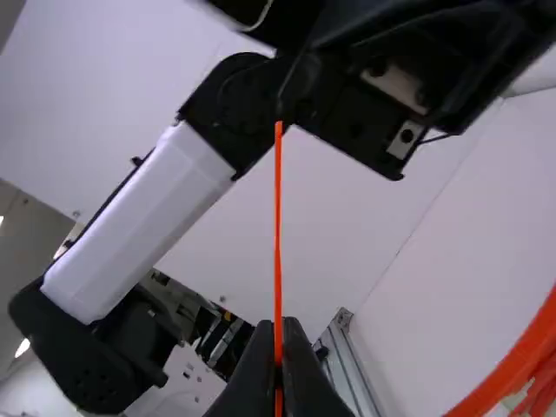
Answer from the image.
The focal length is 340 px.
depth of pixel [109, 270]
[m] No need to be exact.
approx. 0.26 metres
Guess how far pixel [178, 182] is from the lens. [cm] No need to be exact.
approx. 23 centimetres
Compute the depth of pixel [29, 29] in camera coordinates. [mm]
approx. 717 millimetres
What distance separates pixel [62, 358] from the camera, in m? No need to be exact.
approx. 0.26 metres
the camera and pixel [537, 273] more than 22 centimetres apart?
yes
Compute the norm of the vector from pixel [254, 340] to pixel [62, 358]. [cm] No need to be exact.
approx. 26 centimetres
